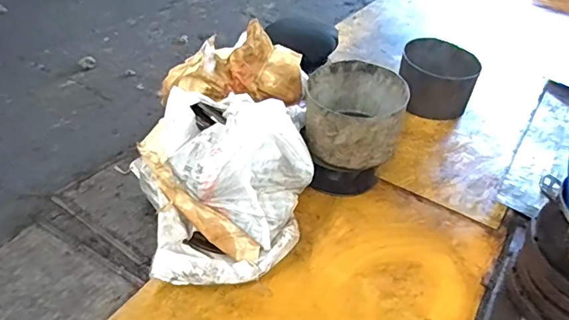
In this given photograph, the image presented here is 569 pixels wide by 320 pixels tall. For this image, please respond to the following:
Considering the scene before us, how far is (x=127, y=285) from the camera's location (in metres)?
1.104

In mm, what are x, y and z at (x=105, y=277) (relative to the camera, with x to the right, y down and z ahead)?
(-420, 277, 1110)

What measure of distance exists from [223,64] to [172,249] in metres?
0.548

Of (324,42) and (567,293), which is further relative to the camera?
(324,42)

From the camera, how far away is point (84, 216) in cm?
124.2

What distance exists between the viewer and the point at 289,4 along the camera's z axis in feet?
7.875

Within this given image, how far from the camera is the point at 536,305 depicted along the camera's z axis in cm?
105.5

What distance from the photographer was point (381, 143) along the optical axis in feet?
4.209

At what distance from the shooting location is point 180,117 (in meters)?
1.199

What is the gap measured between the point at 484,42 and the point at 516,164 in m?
0.974

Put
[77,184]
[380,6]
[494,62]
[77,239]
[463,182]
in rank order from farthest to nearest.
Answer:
[380,6], [494,62], [463,182], [77,184], [77,239]

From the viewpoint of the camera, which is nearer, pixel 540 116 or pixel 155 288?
pixel 155 288

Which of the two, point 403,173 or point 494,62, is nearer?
point 403,173

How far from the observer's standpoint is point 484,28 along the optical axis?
7.943ft

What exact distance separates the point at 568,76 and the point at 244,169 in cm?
159.1

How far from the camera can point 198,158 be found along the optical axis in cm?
116.8

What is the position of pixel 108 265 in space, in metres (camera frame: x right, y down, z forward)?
(-0.424, 0.255, 1.137)

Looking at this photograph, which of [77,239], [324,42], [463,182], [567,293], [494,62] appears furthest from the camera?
[494,62]

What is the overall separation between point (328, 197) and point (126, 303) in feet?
2.017

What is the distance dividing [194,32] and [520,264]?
1602mm

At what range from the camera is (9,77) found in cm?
165.2

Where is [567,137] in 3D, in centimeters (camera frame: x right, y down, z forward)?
(100.6, -8.2, 168.3)

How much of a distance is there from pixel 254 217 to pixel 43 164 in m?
0.655
